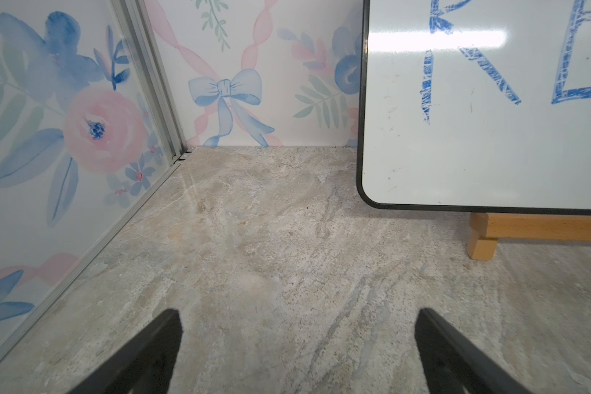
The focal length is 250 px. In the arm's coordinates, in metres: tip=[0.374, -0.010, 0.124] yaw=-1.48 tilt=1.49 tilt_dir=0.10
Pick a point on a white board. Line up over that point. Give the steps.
White board: pixel (505, 106)
Going straight down, the gripper lands: below the picture
Offset right in the picture ≈ 0.183 m
Offset up in the picture ≈ 0.161 m
Picture right, in the arm's axes = (cos(yaw), sin(yaw)) = (cos(-1.48), sin(-1.48)) = (0.091, -0.996)
Picture up, in the arm's axes = (-sin(yaw), cos(yaw)) = (0.996, 0.091)
Move = offset right × picture right + offset up × picture up = 0.183 × (0.091, -0.996) + 0.161 × (0.996, 0.091) = (0.177, -0.168) m
New position = tip + move = (0.374, -0.010) + (0.177, -0.168) = (0.551, -0.178) m
Length of the move = √(0.177² + (-0.168)²) = 0.244 m
Lined up already (within 0.02 m)? 0.244 ≥ 0.02, so no
